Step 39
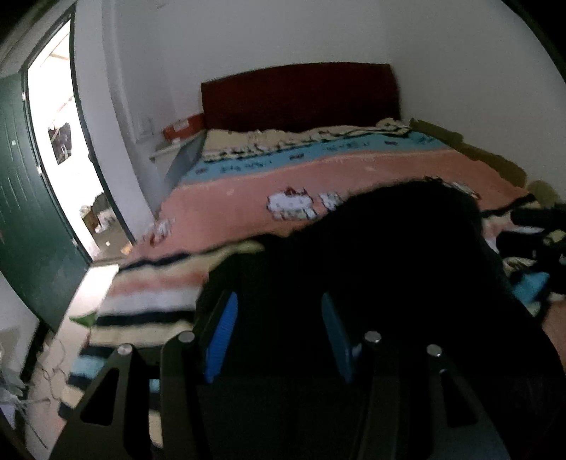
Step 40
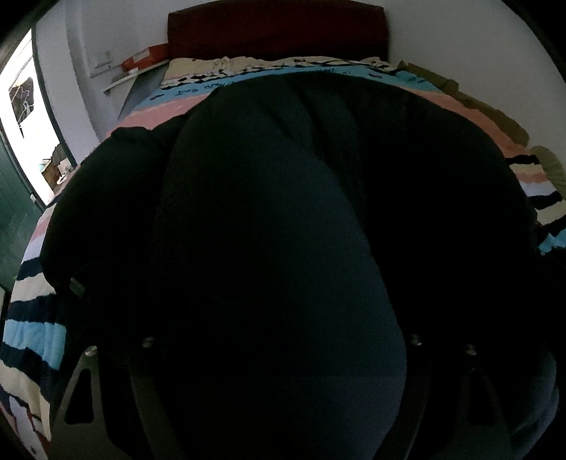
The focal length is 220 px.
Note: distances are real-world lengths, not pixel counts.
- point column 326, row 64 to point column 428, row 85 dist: 54.3 centimeters
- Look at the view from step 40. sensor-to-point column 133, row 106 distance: 88.7 centimeters
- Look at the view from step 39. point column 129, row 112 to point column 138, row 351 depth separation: 78.9 centimeters
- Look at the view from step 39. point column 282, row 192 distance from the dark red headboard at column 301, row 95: 101.9 centimeters
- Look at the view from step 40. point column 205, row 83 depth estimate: 74.7 centimeters
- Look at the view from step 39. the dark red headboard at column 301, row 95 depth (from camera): 125.8 centimeters
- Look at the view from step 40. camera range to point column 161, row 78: 92.6 centimeters
